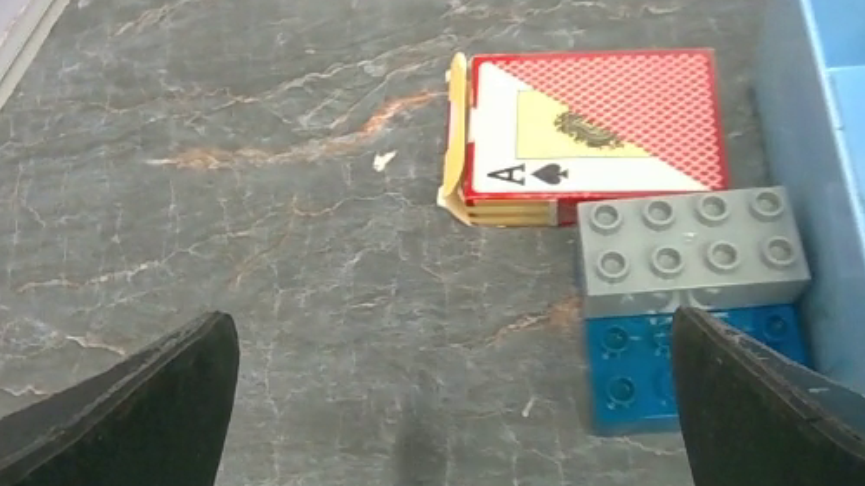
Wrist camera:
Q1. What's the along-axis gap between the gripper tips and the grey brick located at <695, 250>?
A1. around 0.056 m

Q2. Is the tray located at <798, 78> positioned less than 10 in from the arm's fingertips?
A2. yes

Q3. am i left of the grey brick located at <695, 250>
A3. yes

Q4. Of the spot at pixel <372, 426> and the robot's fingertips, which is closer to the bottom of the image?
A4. the spot at pixel <372, 426>

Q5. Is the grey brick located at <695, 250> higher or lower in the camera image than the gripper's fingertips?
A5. higher

